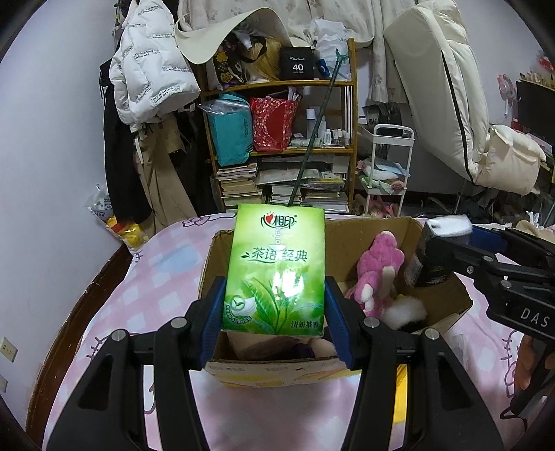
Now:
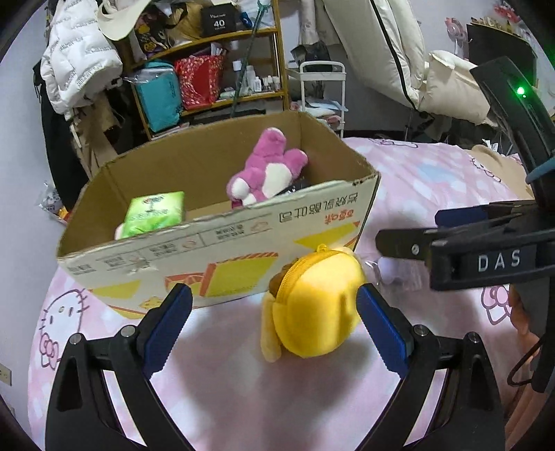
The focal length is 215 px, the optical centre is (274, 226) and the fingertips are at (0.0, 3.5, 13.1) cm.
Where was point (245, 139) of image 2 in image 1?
[362, 237]
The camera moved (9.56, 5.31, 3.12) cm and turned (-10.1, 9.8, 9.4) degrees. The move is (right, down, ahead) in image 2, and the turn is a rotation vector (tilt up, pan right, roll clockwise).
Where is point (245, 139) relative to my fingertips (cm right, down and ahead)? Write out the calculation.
Match in image 1: (362, 237)
Lens distortion: too large to triangulate
Estimated depth ≈ 22.6 cm
Right of the camera ≈ -3.3 cm
Down from the camera ≈ -9.7 cm
From the fingertips = (right, down, depth) − fingertips = (-3.3, -9.7, 22.6) − (0.0, 3.5, 13.1) = (-3.3, -13.2, 9.5) cm
If I closed now, would that point be between the fingertips? no
